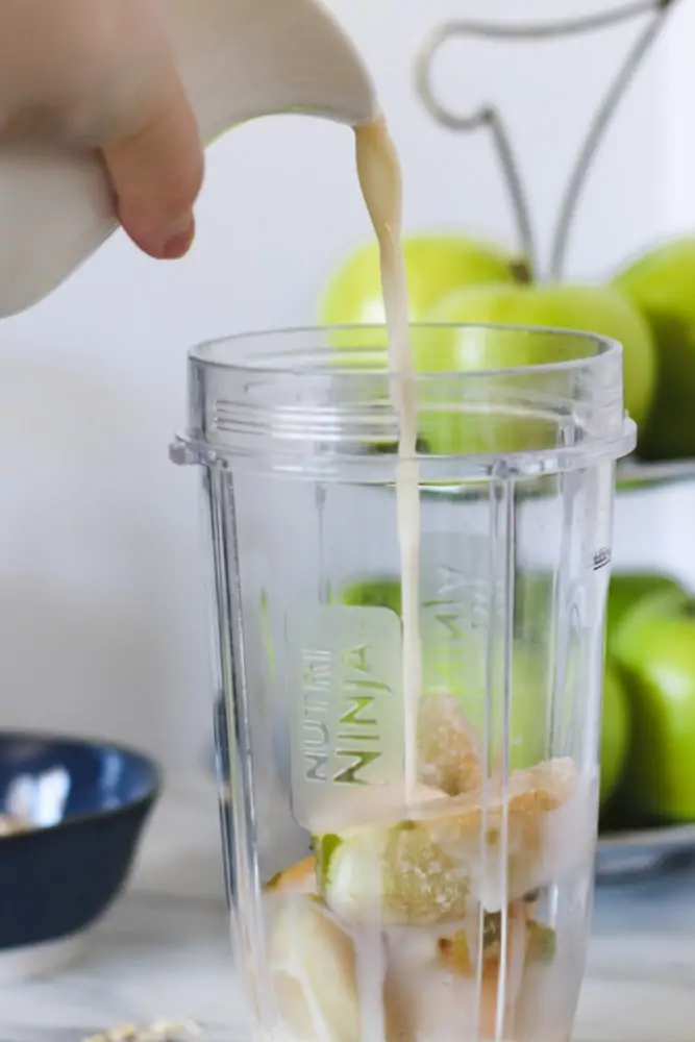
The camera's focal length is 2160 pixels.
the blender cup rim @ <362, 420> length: 93 millimeters
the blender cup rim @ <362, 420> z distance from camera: 460 millimeters
